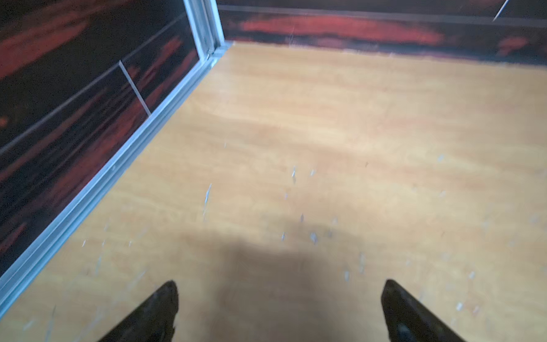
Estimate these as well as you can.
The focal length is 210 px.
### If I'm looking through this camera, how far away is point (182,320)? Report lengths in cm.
14.0

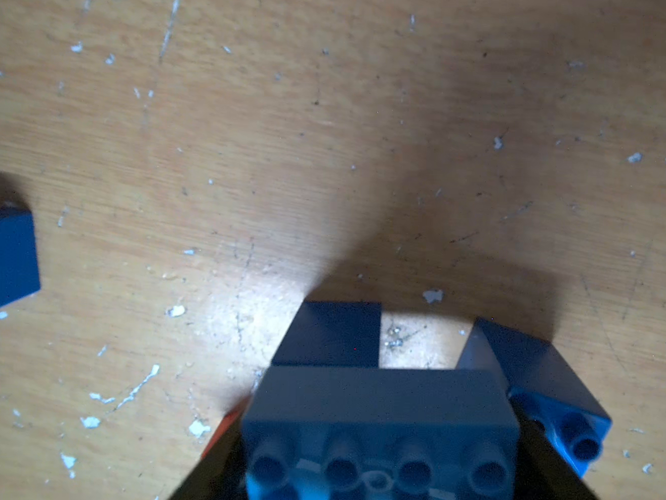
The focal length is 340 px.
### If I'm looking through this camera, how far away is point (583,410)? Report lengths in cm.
9.1

